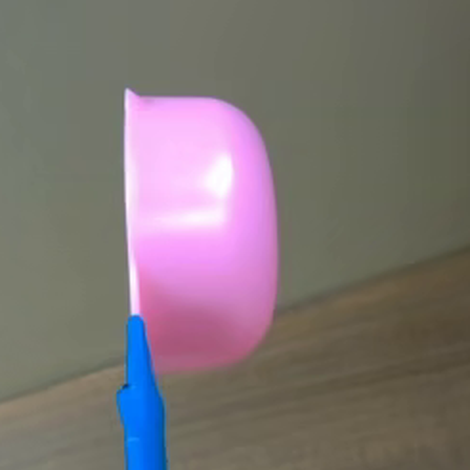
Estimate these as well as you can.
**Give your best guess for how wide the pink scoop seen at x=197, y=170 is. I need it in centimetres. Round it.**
3 centimetres

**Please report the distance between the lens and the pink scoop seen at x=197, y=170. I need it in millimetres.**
129 millimetres

